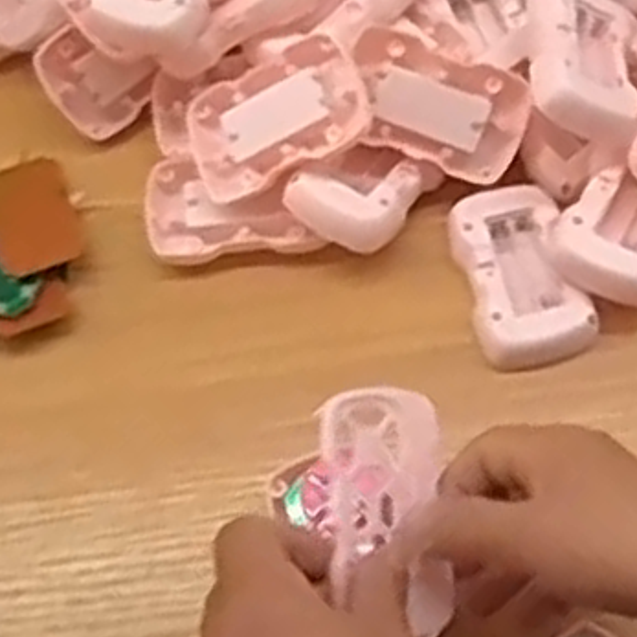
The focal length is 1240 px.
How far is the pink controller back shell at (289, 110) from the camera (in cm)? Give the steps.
Opposite edges: (195, 163), (362, 78)
True size ~ 9.0 cm
Size in pixels = sqrt((362 - 195)**2 + (163 - 78)**2) = 187 px
Depth = focal length * true size / size in pixels = 1240 * 9.0 / 187 = 59.7 cm
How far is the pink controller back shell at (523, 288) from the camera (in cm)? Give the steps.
Opposite edges: (491, 189), (549, 364)
True size ~ 8.7 cm
Size in pixels = sqrt((549 - 491)**2 + (364 - 189)**2) = 184 px
Depth = focal length * true size / size in pixels = 1240 * 8.7 / 184 = 58.6 cm
